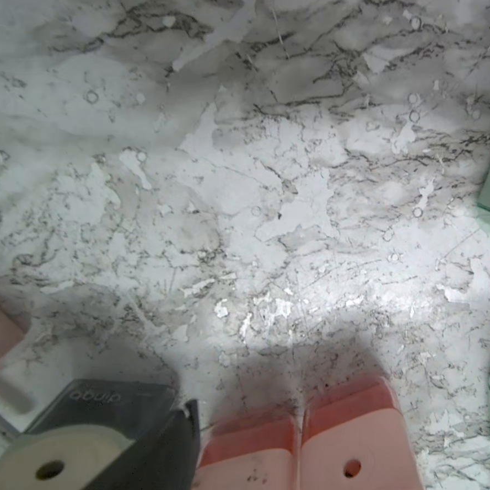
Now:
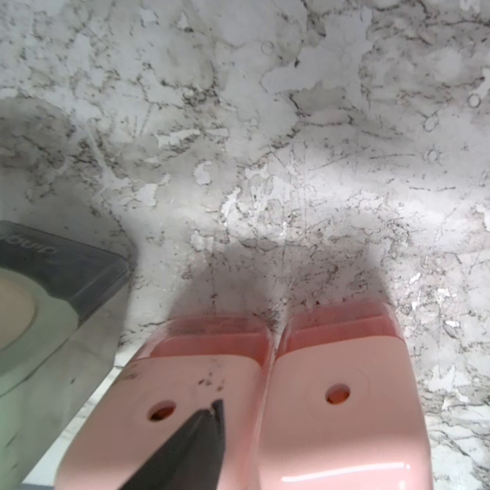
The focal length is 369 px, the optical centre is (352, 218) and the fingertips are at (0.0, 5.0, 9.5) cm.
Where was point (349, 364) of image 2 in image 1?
[356, 441]
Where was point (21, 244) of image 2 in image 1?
[93, 398]
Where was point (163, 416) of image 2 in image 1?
out of view
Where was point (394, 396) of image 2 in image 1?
[393, 461]
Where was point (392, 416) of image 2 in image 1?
[394, 478]
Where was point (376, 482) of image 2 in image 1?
out of view
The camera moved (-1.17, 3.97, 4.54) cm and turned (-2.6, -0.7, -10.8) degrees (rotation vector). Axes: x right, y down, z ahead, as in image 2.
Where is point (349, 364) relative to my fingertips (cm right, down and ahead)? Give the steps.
In image 1: (356, 441)
Lens distortion: small, but non-square pixels can throw off triangulation
Depth by eye ≈ 13.1 cm
Right of the camera ≈ -0.1 cm
Down from the camera ≈ 4.9 cm
Offset = (right, down, depth) - fingertips = (-0.1, 4.9, 13.1) - (0.0, 5.0, 9.5) = (-0.1, -0.1, 3.6) cm
Between the fingers? no
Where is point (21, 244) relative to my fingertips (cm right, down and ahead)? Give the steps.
In image 1: (93, 398)
Lens distortion: small, but non-square pixels can throw off triangulation
Depth by eye ≈ 13.8 cm
Right of the camera = (x - centre x) × depth / focal length = (21 - 352) × 13.8 / 369 = -12.4 cm
Down from the camera = (y - centre y) × depth / focal length = (244 - 218) × 13.8 / 369 = 1.0 cm
Offset = (right, down, depth) - fingertips = (-12.4, 1.0, 13.8) - (0.0, 5.0, 9.5) = (-12.4, -4.0, 4.3) cm
Between the fingers? no
